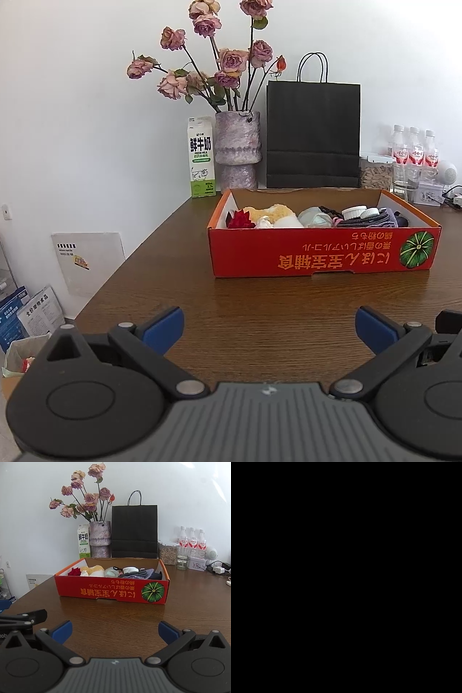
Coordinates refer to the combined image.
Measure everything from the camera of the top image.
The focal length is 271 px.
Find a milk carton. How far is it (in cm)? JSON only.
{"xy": [200, 162], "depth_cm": 72.5}
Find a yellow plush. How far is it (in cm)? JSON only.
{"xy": [272, 212], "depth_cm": 43.5}
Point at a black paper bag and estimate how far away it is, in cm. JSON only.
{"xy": [312, 136], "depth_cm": 67.7}
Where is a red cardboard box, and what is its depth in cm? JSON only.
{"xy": [323, 253], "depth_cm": 34.1}
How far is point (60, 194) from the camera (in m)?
0.862
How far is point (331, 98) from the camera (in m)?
0.636
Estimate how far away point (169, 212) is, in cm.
88.8
